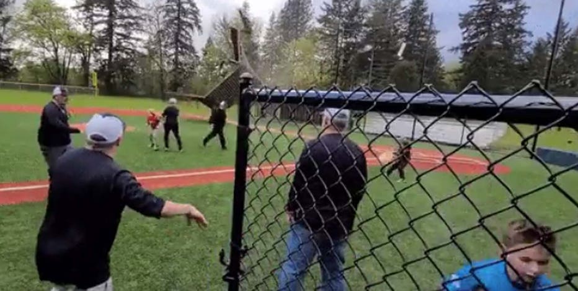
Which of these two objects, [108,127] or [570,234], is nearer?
[108,127]

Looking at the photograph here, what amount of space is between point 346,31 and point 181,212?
143 feet

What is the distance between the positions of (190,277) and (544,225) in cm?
337

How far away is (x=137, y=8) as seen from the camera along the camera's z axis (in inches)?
1959

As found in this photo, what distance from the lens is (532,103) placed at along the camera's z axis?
33.0 inches

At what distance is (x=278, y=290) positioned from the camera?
253cm

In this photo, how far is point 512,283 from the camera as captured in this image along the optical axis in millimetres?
1490

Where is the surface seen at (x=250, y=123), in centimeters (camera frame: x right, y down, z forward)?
(-19, -11, 197)

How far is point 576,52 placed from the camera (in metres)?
24.5

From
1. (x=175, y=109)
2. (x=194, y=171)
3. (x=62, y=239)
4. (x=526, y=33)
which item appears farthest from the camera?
(x=526, y=33)

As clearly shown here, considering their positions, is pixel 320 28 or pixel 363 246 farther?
pixel 320 28

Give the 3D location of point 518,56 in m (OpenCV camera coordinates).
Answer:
(17.53, -6.84, 30.56)

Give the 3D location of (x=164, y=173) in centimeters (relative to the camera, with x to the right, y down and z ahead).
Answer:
(-284, 63, 909)

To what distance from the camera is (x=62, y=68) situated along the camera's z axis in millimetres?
46031

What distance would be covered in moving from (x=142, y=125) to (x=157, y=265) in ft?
55.2

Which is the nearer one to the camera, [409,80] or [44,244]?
[44,244]

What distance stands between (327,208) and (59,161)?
1.67m

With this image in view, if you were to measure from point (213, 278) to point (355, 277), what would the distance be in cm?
147

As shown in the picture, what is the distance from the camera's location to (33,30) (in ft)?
146

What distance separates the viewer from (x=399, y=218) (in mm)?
6711

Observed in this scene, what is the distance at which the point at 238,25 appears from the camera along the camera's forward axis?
43.2m

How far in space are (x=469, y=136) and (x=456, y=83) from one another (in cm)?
3391

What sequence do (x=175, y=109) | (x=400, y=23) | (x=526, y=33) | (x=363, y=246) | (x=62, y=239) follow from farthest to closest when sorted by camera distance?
(x=400, y=23), (x=526, y=33), (x=175, y=109), (x=363, y=246), (x=62, y=239)
